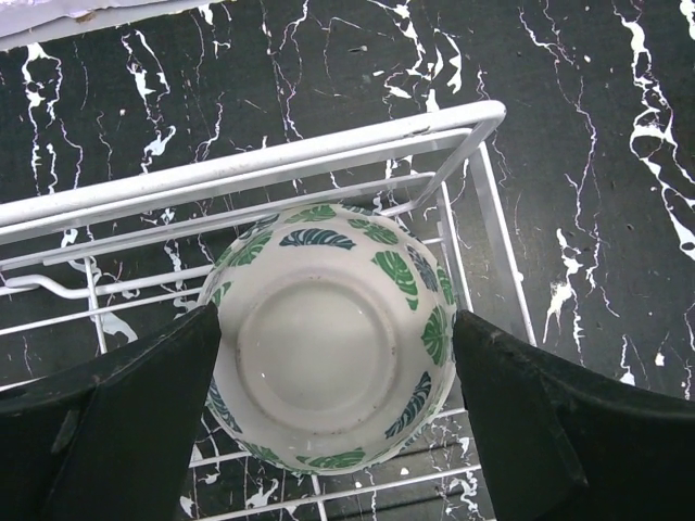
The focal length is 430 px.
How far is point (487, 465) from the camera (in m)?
0.113
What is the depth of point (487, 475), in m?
0.113
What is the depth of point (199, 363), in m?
0.128
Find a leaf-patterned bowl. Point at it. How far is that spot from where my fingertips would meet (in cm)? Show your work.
Where the fingertips would meet: at (334, 317), depth ≈ 14.9 cm
Leaf-patterned bowl: at (333, 368), depth ≈ 13.7 cm
Ahead = object depth - fingertip depth = 13.7 - 14.9 = -1.2 cm
Right of the fingertips ≈ 0.0 cm
Down from the fingertips ≈ 1.5 cm
Distance = sqrt(ahead^2 + right^2 + down^2) = sqrt((-1.2)^2 + 0.0^2 + 1.5^2) = 1.9 cm
